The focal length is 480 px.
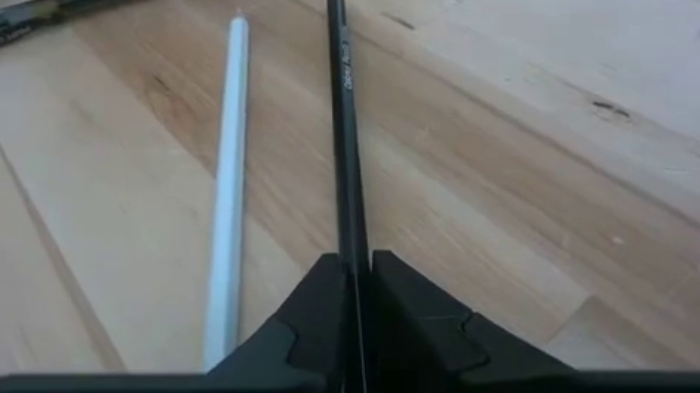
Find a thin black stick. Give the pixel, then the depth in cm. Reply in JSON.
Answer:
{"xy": [341, 128], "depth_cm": 14.1}

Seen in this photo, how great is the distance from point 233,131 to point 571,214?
0.09 metres

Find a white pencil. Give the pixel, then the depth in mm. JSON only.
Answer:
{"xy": [227, 171], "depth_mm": 132}

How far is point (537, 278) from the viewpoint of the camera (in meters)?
0.11

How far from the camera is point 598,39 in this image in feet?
0.56

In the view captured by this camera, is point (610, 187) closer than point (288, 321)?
No

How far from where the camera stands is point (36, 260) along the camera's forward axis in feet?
0.39

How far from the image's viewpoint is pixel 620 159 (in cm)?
13.6

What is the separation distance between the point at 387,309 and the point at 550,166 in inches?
2.76

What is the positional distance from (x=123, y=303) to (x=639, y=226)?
12.6 cm

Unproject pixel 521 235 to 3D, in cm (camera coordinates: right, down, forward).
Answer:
(4.1, 0.9, 12.1)

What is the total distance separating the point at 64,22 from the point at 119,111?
71mm

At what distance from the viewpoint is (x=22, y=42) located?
0.18 m

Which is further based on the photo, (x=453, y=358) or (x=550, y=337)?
(x=550, y=337)

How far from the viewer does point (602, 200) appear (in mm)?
127

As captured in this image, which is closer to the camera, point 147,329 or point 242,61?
point 147,329

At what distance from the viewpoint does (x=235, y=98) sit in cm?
15.0

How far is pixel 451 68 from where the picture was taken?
0.16 meters

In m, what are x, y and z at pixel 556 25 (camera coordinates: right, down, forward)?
(0.073, -0.060, 0.175)
